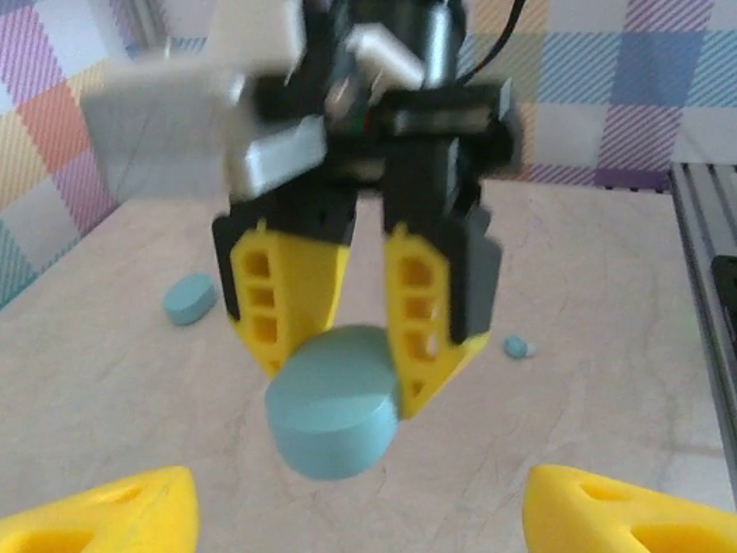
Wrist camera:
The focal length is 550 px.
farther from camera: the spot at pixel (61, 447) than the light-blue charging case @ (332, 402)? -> Yep.
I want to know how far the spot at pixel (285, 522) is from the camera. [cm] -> 38.2
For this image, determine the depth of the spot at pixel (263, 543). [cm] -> 37.2
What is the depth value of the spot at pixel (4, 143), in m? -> 0.617
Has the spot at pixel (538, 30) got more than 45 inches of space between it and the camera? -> Nope.
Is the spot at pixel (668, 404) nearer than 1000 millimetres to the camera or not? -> Yep.
